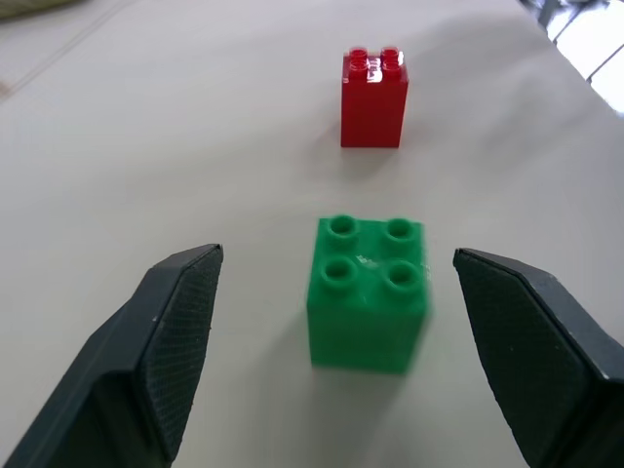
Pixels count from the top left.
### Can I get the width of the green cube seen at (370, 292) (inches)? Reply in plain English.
A grasp on the green cube seen at (370, 292) requires a jaw opening of about 1.2in.

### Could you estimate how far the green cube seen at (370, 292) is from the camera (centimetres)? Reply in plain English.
Relative to the camera, the green cube seen at (370, 292) sits at a depth of 9.9cm.

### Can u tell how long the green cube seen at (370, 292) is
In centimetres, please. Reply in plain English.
Judging from the image, the green cube seen at (370, 292) is about 4.7cm long.

